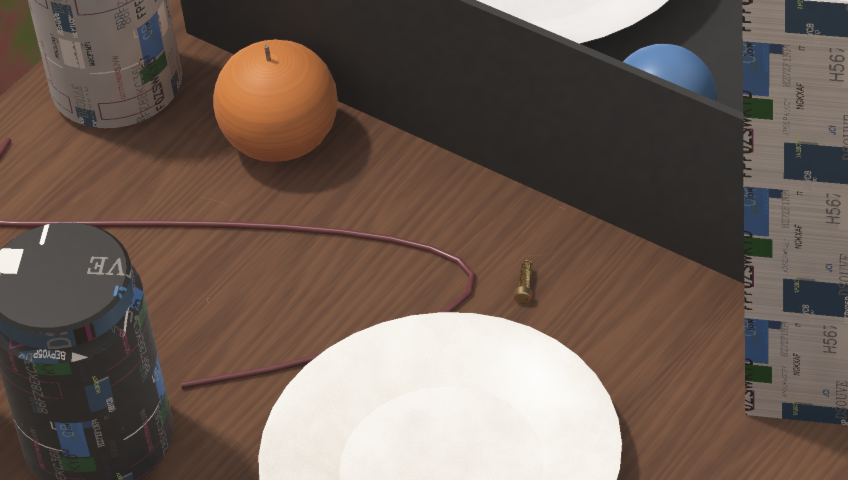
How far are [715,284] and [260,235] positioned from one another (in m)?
0.242

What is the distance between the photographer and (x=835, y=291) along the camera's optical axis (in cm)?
143.6

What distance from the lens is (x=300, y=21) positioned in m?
1.658

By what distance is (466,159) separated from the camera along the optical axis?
1650mm

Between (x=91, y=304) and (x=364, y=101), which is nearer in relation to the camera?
(x=91, y=304)

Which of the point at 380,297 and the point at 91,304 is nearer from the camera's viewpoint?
the point at 91,304

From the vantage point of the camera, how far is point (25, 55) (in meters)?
2.285

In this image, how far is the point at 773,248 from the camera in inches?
55.99

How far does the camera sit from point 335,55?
166.0cm

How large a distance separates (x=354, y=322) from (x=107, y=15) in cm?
21.1

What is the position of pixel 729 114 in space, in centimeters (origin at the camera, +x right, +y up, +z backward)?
(14.8, 6.1, -149.0)

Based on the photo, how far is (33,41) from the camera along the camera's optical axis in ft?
7.499

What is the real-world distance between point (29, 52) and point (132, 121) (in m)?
0.627

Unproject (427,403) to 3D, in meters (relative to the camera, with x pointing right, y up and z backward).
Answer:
(0.002, -0.082, -1.534)

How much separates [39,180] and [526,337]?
0.299 meters

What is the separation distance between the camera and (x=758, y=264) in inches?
56.39

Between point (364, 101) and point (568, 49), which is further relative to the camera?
point (364, 101)

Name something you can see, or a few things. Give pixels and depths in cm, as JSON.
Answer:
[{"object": "jar", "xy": [80, 356], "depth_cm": 143.5}]
